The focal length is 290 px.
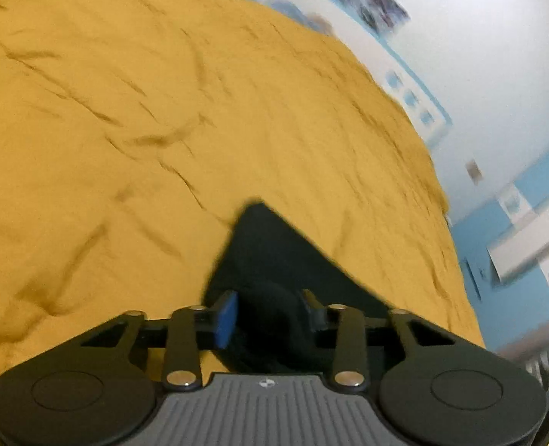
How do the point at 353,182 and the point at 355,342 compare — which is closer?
the point at 355,342

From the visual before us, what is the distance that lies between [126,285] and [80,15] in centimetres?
40.1

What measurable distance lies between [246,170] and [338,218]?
0.506 ft

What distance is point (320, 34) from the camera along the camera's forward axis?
3.761 feet

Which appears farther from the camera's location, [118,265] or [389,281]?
[389,281]

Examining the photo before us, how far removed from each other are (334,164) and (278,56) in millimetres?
528

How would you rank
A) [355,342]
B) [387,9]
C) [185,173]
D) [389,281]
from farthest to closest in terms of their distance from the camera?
[387,9], [389,281], [185,173], [355,342]

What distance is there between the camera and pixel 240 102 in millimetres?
416

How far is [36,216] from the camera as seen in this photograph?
121 millimetres

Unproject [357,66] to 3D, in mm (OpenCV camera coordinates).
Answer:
(422, -787, 1244)

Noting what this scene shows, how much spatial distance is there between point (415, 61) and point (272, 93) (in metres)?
1.502

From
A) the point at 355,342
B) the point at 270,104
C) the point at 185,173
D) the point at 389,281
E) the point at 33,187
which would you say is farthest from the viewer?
the point at 270,104

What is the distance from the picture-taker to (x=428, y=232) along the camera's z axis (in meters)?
0.775

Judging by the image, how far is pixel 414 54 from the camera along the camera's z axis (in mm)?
1434

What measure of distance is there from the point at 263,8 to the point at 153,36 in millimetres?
811

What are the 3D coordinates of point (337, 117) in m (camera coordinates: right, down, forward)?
(0.194, -0.322, 0.820)

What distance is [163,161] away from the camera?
235mm

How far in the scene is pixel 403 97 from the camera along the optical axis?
1.572 meters

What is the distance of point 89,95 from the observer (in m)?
0.210

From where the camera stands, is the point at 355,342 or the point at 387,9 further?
the point at 387,9

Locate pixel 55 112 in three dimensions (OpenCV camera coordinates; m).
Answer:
(-0.177, -0.091, 0.169)

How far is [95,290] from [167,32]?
44.5cm

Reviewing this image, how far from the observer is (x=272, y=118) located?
45.6 centimetres
